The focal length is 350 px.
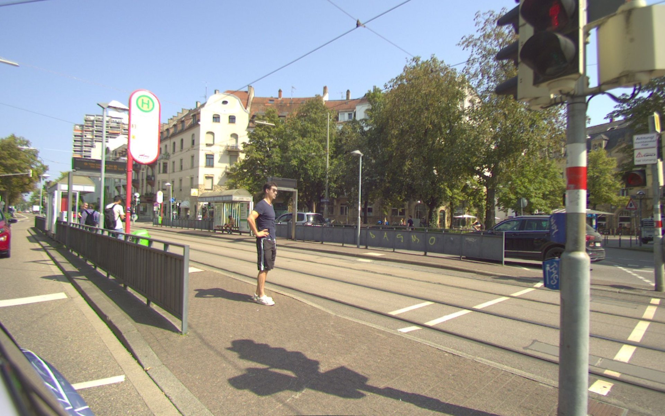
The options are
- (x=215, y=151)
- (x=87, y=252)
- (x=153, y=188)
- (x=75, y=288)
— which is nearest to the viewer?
(x=75, y=288)

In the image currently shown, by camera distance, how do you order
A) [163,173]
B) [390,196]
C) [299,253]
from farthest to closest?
[163,173], [390,196], [299,253]

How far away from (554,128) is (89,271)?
883 inches

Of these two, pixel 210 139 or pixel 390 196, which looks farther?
pixel 210 139

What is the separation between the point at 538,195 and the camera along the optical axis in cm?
3668

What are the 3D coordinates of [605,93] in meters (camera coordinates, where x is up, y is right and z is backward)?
(0.69, 1.74, -2.15)

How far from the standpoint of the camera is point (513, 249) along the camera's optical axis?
1137 centimetres

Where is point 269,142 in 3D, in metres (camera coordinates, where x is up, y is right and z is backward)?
(7.53, -6.88, -41.43)

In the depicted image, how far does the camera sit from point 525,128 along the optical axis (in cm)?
1542

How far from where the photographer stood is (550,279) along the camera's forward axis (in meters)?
9.85

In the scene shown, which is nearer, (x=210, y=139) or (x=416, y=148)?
(x=416, y=148)

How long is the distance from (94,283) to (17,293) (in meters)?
1.43

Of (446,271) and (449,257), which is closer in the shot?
(446,271)

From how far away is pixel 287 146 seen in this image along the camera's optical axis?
3512cm

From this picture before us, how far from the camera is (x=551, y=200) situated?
4897 cm

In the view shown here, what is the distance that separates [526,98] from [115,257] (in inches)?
270

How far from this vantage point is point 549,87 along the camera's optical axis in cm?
221

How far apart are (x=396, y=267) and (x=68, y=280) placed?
29.1ft

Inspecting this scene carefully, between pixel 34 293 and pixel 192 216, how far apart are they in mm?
50332

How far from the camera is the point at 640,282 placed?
32.3 feet

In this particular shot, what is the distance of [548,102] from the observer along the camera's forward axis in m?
2.39

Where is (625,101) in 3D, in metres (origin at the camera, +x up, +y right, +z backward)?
(0.63, 1.82, -2.11)

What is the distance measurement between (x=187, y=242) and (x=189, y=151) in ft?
123
